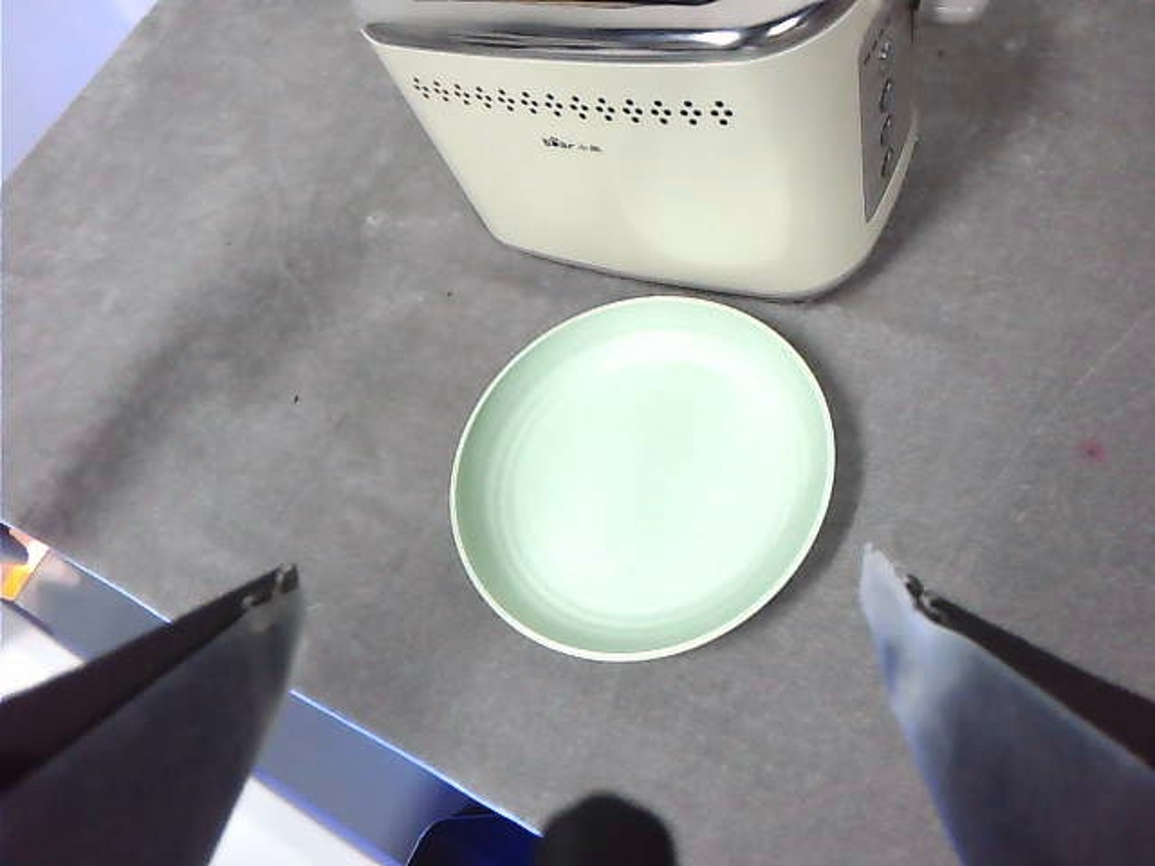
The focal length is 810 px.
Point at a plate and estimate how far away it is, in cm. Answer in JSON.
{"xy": [641, 473], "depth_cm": 42.4}
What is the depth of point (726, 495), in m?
0.41
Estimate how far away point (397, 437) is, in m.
0.49
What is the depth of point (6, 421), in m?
0.61
